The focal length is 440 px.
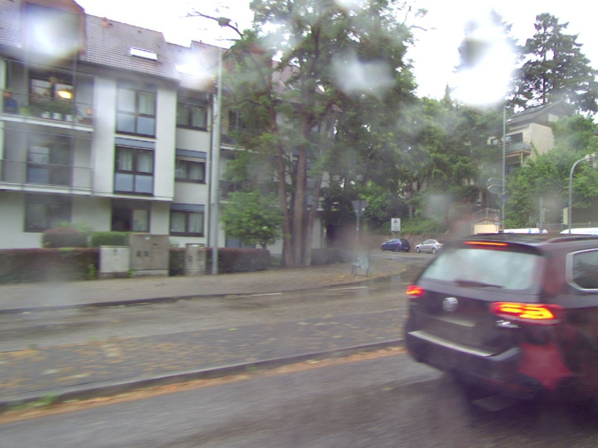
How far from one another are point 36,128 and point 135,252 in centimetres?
1053

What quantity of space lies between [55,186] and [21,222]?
7.87 ft

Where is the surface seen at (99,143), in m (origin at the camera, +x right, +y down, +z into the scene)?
(-8.92, -3.47, 21.46)

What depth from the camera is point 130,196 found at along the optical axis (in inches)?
901

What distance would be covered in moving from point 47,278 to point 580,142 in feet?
141

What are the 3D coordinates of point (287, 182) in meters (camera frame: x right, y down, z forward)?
(-0.45, -1.79, 20.26)

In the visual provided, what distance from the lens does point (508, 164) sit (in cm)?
4938

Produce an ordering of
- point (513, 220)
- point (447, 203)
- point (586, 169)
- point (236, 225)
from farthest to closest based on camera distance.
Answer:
point (447, 203) > point (513, 220) > point (586, 169) > point (236, 225)

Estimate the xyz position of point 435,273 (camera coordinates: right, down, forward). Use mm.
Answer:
(1168, 403, 3663)

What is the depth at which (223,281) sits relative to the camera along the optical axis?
12.7 meters

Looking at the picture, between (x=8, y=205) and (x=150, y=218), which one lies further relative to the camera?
(x=150, y=218)

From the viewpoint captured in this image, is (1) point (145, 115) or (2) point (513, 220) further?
(2) point (513, 220)

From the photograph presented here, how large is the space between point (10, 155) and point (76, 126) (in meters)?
2.85

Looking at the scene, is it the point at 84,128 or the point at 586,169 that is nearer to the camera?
the point at 84,128

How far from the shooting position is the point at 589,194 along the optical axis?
32.4 metres

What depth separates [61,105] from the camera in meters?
20.6

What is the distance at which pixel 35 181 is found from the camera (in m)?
20.0

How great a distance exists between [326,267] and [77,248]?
826cm

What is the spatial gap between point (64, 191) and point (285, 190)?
392 inches

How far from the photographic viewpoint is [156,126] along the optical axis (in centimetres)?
2246

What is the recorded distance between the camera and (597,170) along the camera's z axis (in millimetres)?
32834

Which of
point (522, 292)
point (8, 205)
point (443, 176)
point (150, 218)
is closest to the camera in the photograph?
point (522, 292)

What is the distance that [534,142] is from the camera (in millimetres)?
46678
